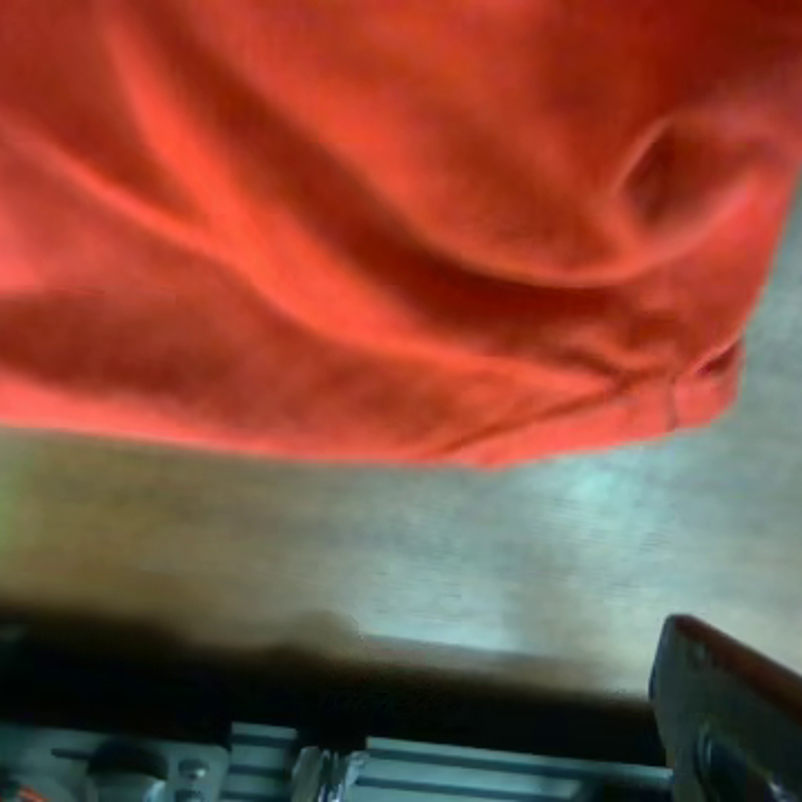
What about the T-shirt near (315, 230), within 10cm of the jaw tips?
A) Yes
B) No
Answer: A
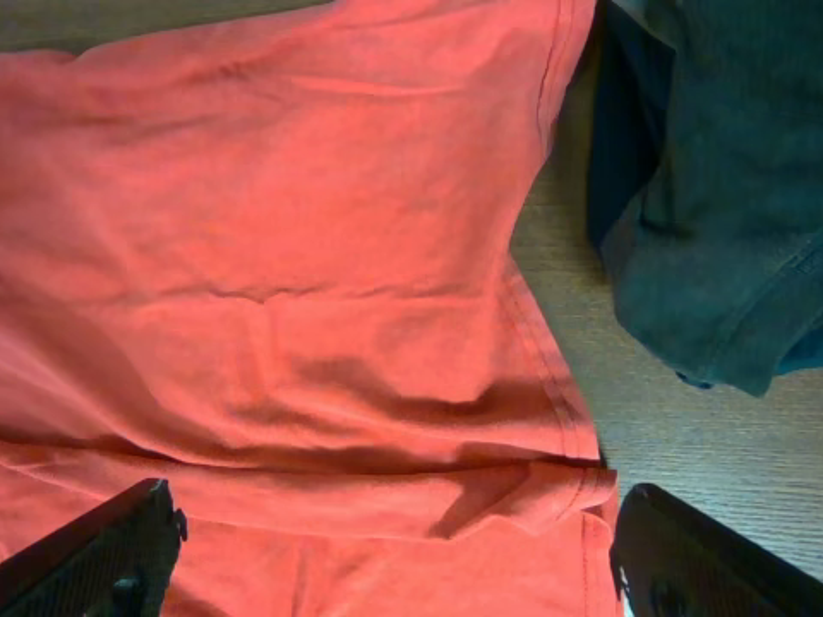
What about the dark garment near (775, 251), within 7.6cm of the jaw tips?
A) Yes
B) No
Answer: B
